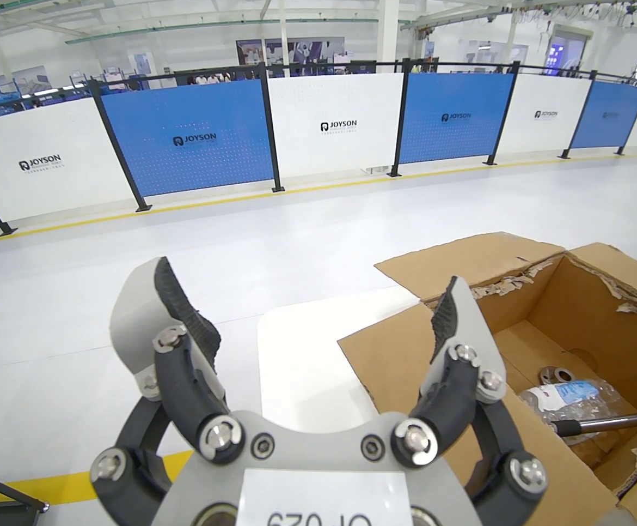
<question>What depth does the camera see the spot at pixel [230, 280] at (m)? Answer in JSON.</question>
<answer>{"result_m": 1.62}</answer>
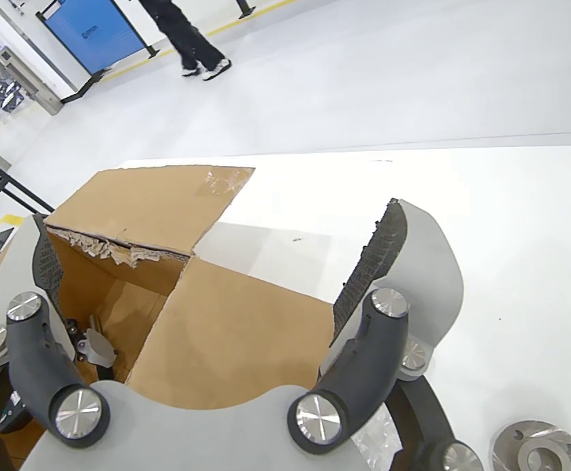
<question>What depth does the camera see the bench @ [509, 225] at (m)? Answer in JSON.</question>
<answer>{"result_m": 0.36}</answer>
